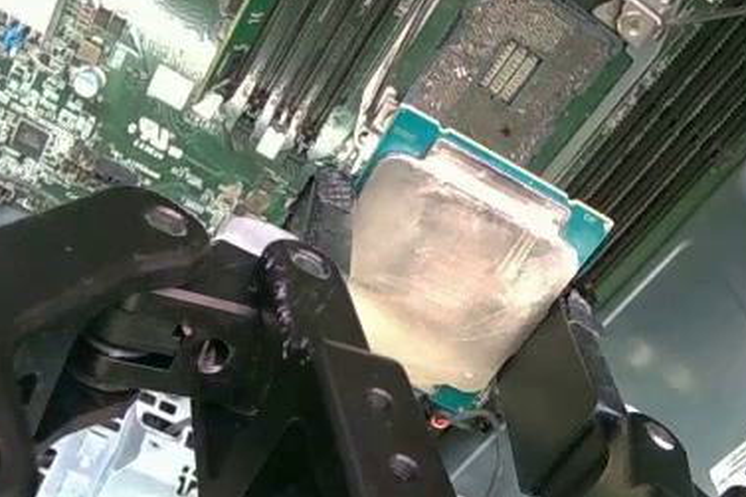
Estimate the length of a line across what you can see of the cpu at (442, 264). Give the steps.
True span ≈ 4.1 cm
Opposite edges: (352, 211), (538, 320)
Span in the image = √((538 − 352)² + (320 − 211)²) = 216 px
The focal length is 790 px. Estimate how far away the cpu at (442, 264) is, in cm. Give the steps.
Depth = focal length × true span / span in the image = 790 × 4.1 / 216 = 15.0 cm
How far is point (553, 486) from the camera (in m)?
0.126
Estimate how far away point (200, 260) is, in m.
0.105
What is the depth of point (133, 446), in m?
0.270
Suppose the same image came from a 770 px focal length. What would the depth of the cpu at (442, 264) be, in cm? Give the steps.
Depth = focal length × true span / span in the image = 770 × 4.1 / 216 = 14.6 cm
